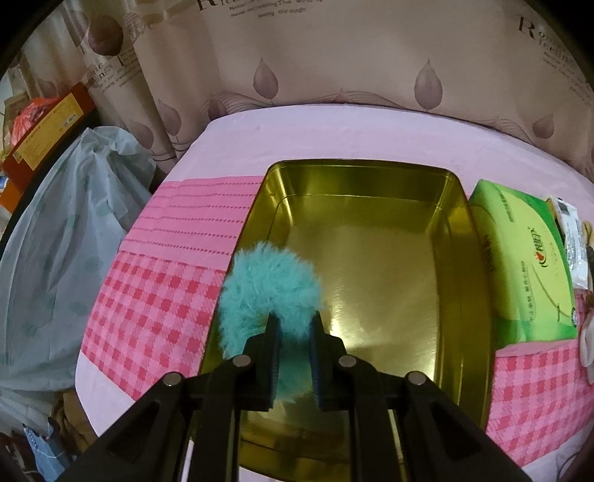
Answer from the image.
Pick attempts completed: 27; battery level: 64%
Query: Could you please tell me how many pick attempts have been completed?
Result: 27 pick attempts have been completed.
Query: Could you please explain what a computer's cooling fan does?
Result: It moves air through the computer to carry heat away from its parts.
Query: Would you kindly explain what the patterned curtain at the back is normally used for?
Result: A curtain is normally used to cover a window and block light or give privacy.
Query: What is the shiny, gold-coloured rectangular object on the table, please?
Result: A metal tray
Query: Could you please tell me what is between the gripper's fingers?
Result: A fluffy teal item
Query: how far apart the spot at pixel [303, 101] and the open gold metal tin near [457, 237]
Result: 13.9 in
Query: Now find how far the spot at pixel [266, 432] is from the fluffy teal scrunchie near [269, 293].
Result: 4.3 in
